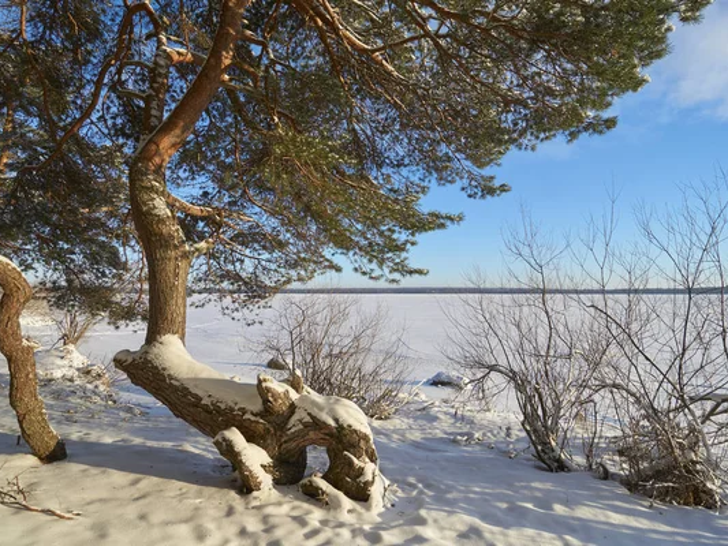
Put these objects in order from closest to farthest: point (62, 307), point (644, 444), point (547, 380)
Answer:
1. point (644, 444)
2. point (547, 380)
3. point (62, 307)

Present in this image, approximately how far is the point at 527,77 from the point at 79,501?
5267 millimetres

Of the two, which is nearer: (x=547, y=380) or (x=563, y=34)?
(x=563, y=34)

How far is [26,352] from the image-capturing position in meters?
3.23

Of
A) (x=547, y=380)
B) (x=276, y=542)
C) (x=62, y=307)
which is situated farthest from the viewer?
(x=62, y=307)

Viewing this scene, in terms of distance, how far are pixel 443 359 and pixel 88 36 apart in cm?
1389

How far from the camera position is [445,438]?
6.20 metres

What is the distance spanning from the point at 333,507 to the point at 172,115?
386 centimetres

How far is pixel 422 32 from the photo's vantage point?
4121 millimetres

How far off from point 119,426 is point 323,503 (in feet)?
11.2

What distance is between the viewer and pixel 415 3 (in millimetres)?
3856

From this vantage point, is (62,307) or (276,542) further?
(62,307)

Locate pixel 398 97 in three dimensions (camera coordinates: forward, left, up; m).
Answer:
(4.71, -0.40, 2.08)

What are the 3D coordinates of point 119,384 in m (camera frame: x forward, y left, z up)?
(9.88, 6.18, -2.81)

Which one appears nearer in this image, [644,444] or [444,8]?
[444,8]

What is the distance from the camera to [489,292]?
20.6 ft

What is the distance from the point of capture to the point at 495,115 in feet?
14.7

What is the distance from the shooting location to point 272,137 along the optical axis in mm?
3991

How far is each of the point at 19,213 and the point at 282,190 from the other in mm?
3829

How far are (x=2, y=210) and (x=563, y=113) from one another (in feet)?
22.9

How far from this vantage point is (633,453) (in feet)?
14.1

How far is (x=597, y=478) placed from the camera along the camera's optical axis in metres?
4.52

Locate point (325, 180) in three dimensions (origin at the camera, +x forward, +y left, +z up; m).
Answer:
(4.17, 0.41, 0.97)
